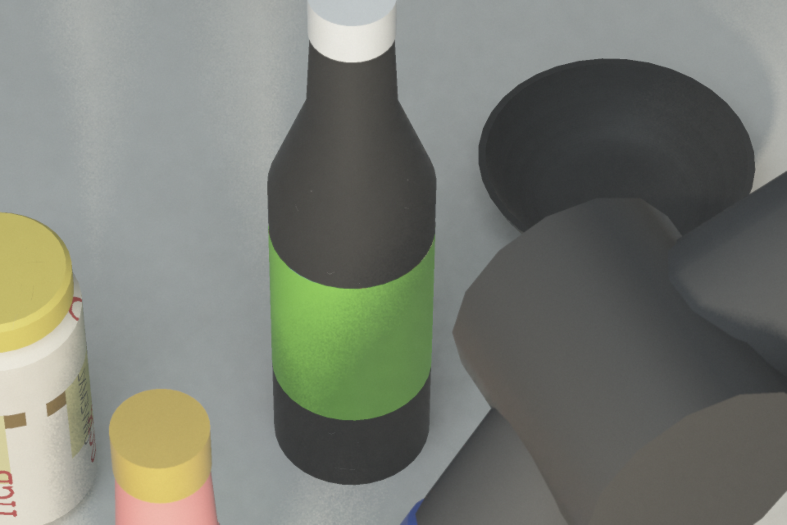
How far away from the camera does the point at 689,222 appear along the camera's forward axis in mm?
1330

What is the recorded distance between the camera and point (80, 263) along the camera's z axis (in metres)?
1.321

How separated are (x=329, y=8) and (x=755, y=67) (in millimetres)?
352

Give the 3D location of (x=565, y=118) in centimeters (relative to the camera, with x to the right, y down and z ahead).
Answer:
(7.1, -5.9, 135.7)

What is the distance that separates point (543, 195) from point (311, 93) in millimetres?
240

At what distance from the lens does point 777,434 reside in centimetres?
89.1

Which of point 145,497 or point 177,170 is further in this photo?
point 177,170

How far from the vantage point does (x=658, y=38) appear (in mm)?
1407

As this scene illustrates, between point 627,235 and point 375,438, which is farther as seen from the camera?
point 375,438

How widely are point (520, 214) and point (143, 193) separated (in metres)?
0.155

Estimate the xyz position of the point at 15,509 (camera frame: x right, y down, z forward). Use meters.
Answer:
(-0.140, 0.091, 1.218)

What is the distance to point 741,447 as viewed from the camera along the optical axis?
887 mm

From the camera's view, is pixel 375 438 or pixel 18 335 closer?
pixel 18 335

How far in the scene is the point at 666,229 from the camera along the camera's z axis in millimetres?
918

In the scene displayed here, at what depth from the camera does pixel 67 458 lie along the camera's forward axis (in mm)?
1211

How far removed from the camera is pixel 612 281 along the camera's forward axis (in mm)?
892

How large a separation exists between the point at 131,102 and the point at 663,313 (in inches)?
20.97
